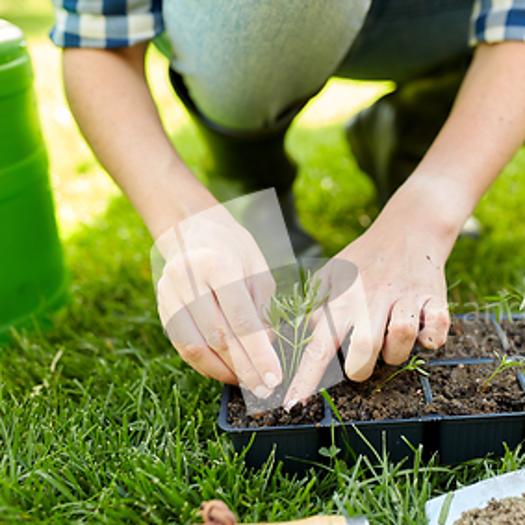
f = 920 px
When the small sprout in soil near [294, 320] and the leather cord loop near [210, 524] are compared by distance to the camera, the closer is the leather cord loop.
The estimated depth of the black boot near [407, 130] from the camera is 859 mm.
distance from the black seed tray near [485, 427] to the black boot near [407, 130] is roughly 394 mm
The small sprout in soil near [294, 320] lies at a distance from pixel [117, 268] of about 319 mm.
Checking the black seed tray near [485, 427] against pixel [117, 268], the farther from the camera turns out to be pixel [117, 268].
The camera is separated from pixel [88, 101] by 612 mm.
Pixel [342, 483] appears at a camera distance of 528 mm.
